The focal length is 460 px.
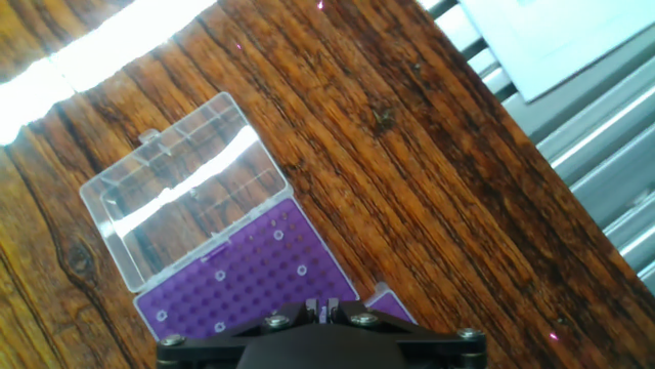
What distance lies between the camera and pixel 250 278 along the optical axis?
0.296 metres

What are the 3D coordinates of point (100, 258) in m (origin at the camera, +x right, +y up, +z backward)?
(-0.171, -0.058, -0.346)

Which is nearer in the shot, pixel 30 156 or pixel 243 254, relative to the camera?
pixel 243 254

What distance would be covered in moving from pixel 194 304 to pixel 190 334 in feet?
0.061

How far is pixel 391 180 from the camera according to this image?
343 millimetres

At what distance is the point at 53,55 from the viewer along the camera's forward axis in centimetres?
35.5

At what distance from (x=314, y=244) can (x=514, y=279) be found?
0.151 meters

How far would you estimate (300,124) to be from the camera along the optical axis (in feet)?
1.141

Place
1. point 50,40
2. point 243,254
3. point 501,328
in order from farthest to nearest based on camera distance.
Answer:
point 50,40 > point 501,328 > point 243,254

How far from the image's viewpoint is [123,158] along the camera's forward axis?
1.086 ft

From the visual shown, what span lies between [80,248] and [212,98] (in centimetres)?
14.9

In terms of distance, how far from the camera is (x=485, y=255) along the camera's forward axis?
1.108 feet

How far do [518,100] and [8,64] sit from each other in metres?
0.388

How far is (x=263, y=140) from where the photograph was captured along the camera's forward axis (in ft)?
1.138

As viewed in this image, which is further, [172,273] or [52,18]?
[52,18]

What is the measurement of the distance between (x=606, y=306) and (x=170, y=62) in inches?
14.47

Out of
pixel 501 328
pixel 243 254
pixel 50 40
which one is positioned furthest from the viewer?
pixel 50 40

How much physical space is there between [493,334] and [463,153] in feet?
0.435

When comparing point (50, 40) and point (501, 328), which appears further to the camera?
point (50, 40)

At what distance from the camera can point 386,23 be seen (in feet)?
1.148

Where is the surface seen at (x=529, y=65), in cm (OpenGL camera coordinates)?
(14.7, 8.5, -34.4)

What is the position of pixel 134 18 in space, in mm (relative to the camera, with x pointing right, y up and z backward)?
(-150, 123, -355)

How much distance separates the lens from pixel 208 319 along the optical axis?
0.295 m
